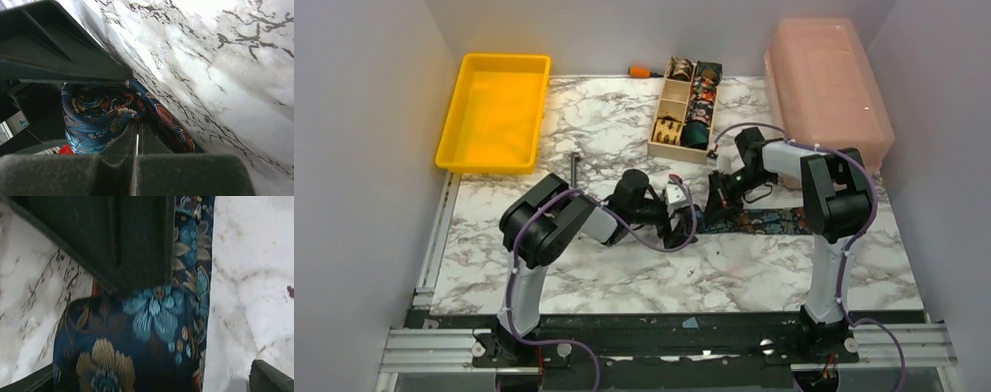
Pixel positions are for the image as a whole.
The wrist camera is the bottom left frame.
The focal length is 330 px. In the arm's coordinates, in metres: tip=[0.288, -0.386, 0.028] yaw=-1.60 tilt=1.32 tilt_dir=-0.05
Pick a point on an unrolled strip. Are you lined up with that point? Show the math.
Unrolled strip: pixel (195, 208)
Going straight down, the gripper lands at: (161, 374)
Error right in the picture ≈ 0.016 m
Error up in the picture ≈ 0.087 m
Picture right, in the arm's axes = (cos(yaw), sin(yaw)) = (cos(-1.60), sin(-1.60)) = (-0.029, -1.000)
Picture up, in the arm's axes = (-sin(yaw), cos(yaw)) = (1.000, -0.029)
Move = error right * picture right + error up * picture up = 0.016 * (-0.029, -1.000) + 0.087 * (1.000, -0.029) = (0.087, -0.019) m
Goal = tip + move = (0.288, -0.386) + (0.087, -0.019) = (0.375, -0.405) m
Distance to move = sqrt(0.087^2 + (-0.019)^2) = 0.089 m
Lined up (within 0.02 m)? 0.089 >= 0.02, so no
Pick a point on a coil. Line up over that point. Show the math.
Coil: pixel (128, 351)
Going straight down, the gripper lands at: (161, 374)
Error right in the picture ≈ -0.012 m
Error up in the picture ≈ -0.008 m, ignoring height (the point only appears above the landing spot because of the viewpoint)
Picture right, in the arm's axes = (cos(yaw), sin(yaw)) = (cos(-1.60), sin(-1.60)) = (-0.029, -1.000)
Picture up, in the arm's axes = (-sin(yaw), cos(yaw)) = (1.000, -0.029)
Move = error right * picture right + error up * picture up = -0.012 * (-0.029, -1.000) + (-0.008) * (1.000, -0.029) = (-0.008, 0.012) m
Goal = tip + move = (0.288, -0.386) + (-0.008, 0.012) = (0.280, -0.374) m
Distance to move = sqrt((-0.008)^2 + 0.012^2) = 0.014 m
Lined up to begin with (within 0.02 m)? 0.014 < 0.02, so yes
